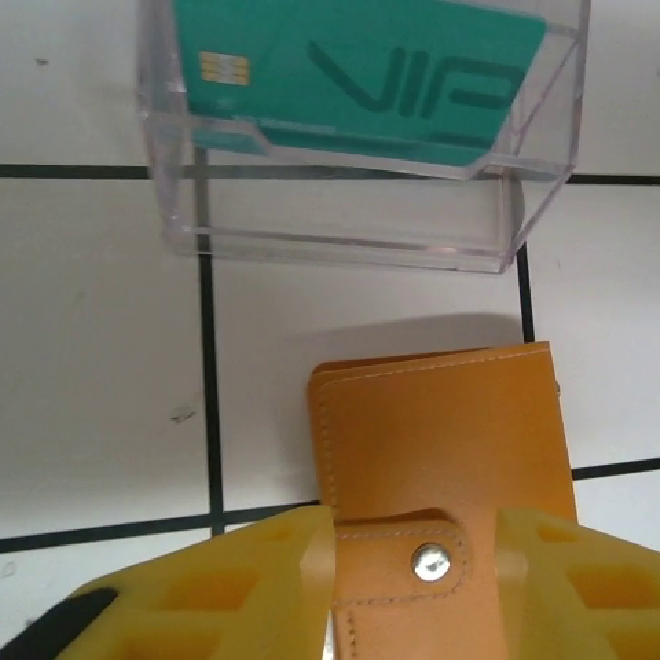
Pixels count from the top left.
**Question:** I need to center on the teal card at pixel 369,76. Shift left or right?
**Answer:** left

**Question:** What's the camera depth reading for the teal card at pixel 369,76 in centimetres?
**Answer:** 13.7

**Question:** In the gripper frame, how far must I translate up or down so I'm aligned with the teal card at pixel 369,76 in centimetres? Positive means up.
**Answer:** 7.0

